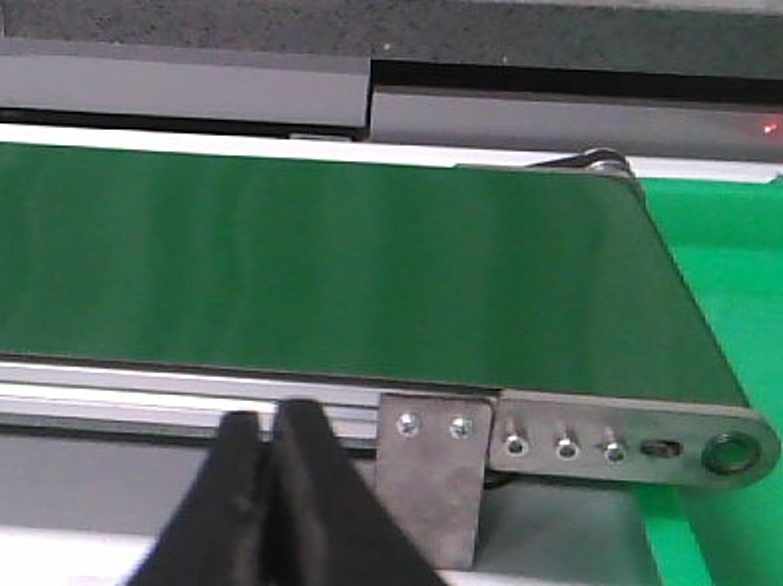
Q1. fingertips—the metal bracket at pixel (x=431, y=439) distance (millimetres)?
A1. 184

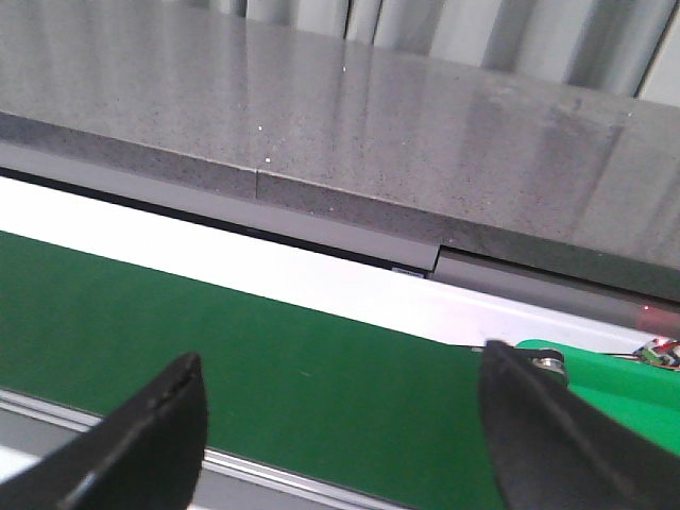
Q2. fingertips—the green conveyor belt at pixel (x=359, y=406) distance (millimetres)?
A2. 266

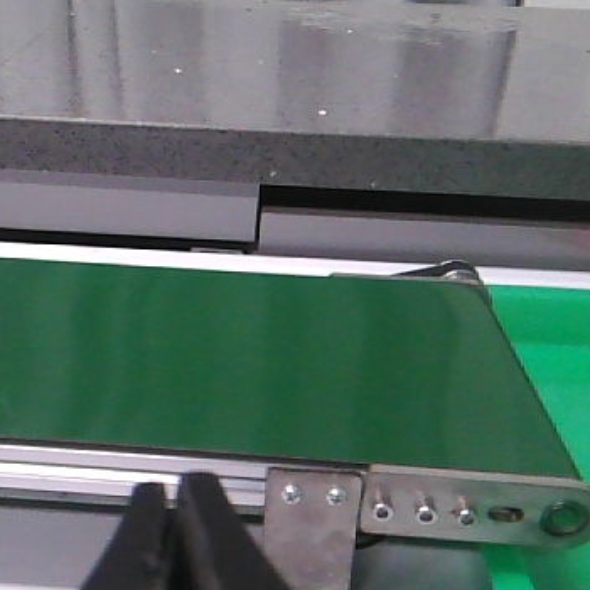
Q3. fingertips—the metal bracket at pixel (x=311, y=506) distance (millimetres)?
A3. 183

